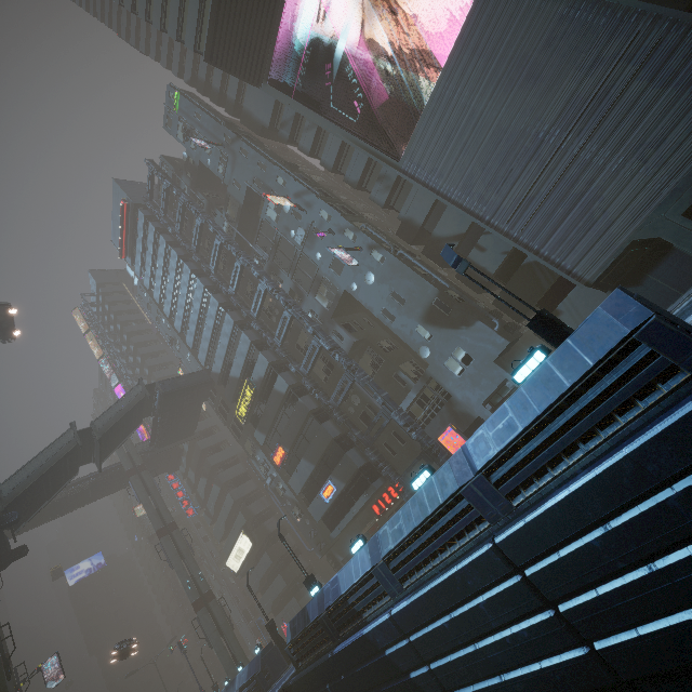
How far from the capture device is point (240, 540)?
148ft

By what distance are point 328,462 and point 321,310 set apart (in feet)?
41.8

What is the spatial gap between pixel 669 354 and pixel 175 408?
42.3 meters

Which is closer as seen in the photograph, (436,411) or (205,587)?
(436,411)

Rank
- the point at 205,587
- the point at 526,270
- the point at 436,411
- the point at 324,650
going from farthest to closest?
the point at 205,587 > the point at 436,411 > the point at 526,270 > the point at 324,650

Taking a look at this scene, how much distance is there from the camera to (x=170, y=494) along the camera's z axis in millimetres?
70625

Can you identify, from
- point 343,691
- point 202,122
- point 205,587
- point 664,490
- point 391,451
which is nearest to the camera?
point 664,490

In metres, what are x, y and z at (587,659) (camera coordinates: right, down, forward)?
(5.72, 7.41, 8.20)

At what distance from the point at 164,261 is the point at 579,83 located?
4101 cm

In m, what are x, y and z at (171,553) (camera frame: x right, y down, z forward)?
(-20.03, 23.75, 39.69)

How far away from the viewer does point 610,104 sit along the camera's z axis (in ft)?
46.5

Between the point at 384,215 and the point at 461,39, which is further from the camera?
the point at 384,215

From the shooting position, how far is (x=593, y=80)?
47.2 ft

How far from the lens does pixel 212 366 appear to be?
3884 cm

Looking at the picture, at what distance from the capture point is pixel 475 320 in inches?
830

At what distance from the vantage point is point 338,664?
1539cm

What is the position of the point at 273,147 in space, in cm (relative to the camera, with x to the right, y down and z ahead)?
(-895, -2432, 4241)

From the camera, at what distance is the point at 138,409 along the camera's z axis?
116 ft

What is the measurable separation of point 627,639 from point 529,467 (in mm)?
3876

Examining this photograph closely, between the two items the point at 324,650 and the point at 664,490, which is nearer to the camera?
the point at 664,490

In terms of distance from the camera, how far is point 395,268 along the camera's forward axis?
2403 cm

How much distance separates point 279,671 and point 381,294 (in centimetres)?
2715

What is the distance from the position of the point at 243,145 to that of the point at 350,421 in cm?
2675
